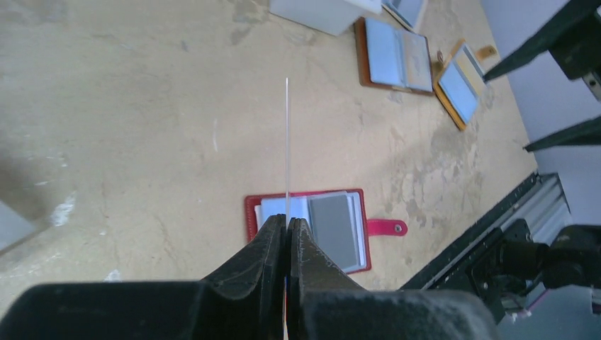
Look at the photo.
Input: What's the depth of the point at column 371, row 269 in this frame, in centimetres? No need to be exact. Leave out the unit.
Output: 40
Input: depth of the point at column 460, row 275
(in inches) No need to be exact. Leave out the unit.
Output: 19
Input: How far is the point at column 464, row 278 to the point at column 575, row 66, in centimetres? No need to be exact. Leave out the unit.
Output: 33
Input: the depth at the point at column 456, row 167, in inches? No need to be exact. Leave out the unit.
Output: 20
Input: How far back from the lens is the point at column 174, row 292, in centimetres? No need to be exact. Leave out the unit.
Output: 3
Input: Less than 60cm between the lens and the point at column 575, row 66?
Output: yes
